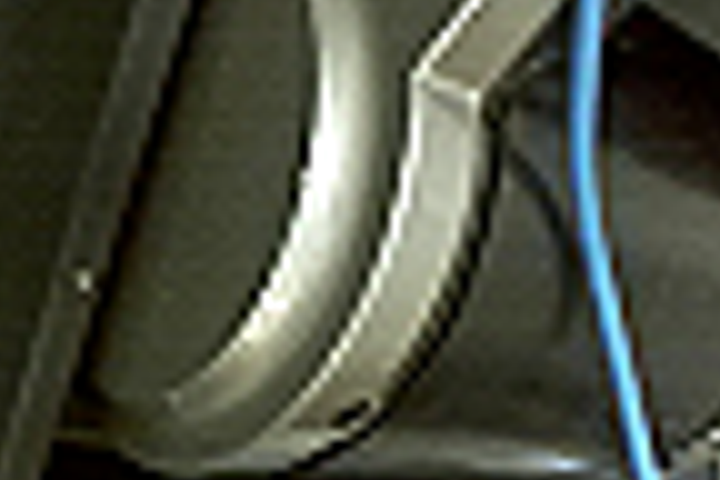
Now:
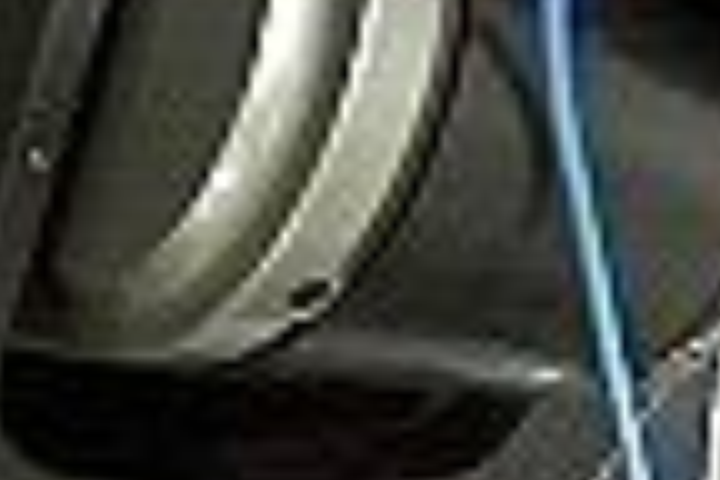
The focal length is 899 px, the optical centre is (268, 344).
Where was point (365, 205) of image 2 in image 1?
[405, 331]
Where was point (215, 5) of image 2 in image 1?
[257, 138]
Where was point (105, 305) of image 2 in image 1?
[151, 420]
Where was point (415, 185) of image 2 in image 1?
[454, 308]
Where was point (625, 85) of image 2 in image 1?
[653, 193]
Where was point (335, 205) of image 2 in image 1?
[382, 326]
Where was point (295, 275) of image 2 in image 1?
[342, 393]
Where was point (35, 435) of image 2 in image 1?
out of view
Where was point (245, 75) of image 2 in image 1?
[289, 208]
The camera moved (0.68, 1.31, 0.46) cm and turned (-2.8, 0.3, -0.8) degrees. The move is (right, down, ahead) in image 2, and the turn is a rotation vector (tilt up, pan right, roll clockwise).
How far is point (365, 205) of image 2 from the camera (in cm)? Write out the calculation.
Same point in image 1: (405, 331)
Lens distortion: small
Without the rotation = (405, 331) rotated by (2.8, -0.3, 0.8) degrees = (401, 289)
Shift in y = 289 - 205 = 84 px
Pixels from centre = 289 - 344 = -55 px
Depth = (focal length · move down - pixels from centre · move ahead) / shift = (899 · 1.31 - (-55) · 0.46) / 84 = (1177.69 - (-25.3)) / 84 = 1202.99 / 84 = 14.3 cm
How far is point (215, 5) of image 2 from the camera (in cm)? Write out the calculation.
Same point in image 1: (257, 138)
Lens distortion: small
Without the rotation = (257, 138) rotated by (2.8, -0.3, 0.8) degrees = (255, 91)
Shift in y = 91 - 5 = 86 px
Pixels from centre = 91 - 344 = -253 px
Depth = (focal length · move down - pixels from centre · move ahead) / shift = (899 · 1.31 - (-253) · 0.46) / 86 = (1177.69 - (-116.38)) / 86 = 1294.07 / 86 = 15.0 cm
